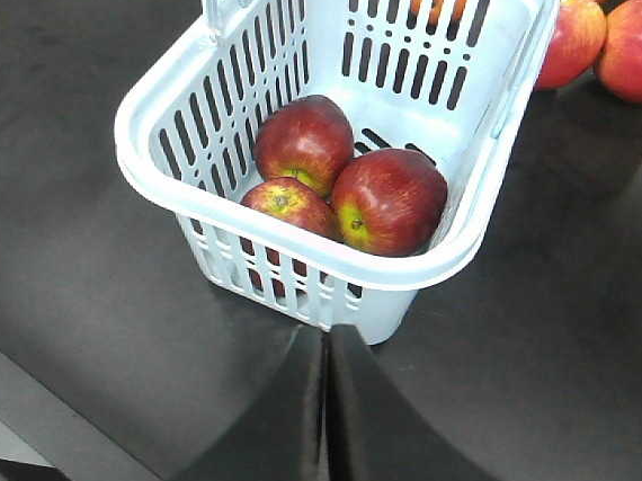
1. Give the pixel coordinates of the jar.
not in the image
